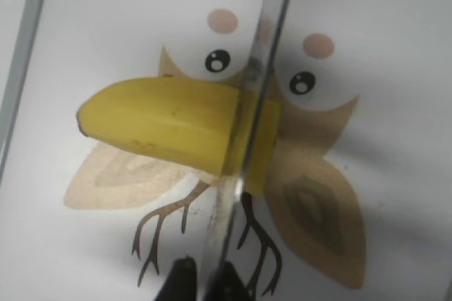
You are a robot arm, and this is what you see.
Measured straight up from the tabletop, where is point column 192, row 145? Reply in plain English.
It's 2.9 centimetres up.

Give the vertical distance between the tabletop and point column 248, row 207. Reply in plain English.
Its height is 0.0 centimetres.

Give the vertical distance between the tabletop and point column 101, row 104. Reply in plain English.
It's 2.3 centimetres up.

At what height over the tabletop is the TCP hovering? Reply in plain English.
The tips are 6.3 centimetres up.

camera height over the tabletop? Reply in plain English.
The camera is at 18.2 centimetres.

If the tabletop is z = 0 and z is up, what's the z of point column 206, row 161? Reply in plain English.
Its height is 2.7 centimetres.

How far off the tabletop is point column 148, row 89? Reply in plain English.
Its height is 2.7 centimetres.

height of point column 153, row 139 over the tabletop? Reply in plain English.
Its height is 2.7 centimetres.

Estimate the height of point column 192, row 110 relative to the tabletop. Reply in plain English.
Its height is 3.0 centimetres.

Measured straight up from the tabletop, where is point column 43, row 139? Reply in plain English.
Its height is 0.0 centimetres.

